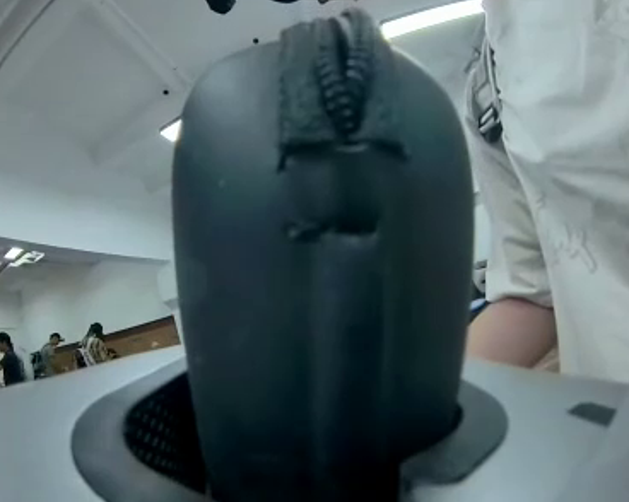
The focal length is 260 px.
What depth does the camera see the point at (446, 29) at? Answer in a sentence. The depth of the point at (446, 29) is 2228 millimeters.
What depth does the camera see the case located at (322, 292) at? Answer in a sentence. The depth of the case located at (322, 292) is 49 millimeters.
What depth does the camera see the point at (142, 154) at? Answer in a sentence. The depth of the point at (142, 154) is 2700 millimeters.
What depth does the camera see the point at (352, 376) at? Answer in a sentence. The depth of the point at (352, 376) is 53 millimeters.
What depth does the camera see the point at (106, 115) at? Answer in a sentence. The depth of the point at (106, 115) is 1992 millimeters.
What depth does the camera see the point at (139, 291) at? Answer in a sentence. The depth of the point at (139, 291) is 3618 millimeters.
